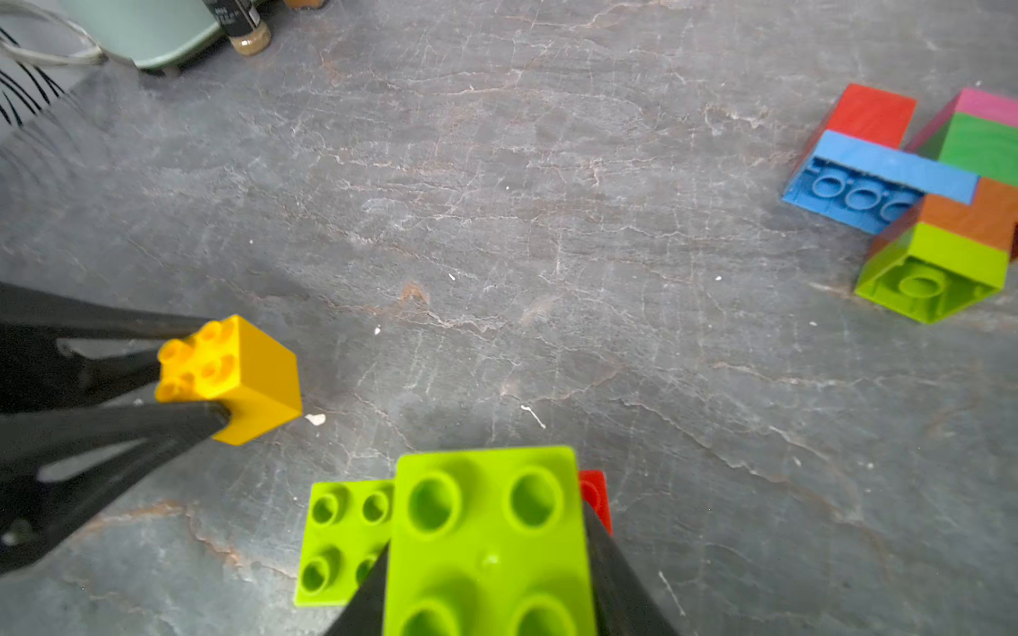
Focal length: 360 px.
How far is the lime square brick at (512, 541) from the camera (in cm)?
6.5
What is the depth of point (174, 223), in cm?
26.8
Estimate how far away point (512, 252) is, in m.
0.219
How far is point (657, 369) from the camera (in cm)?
17.9
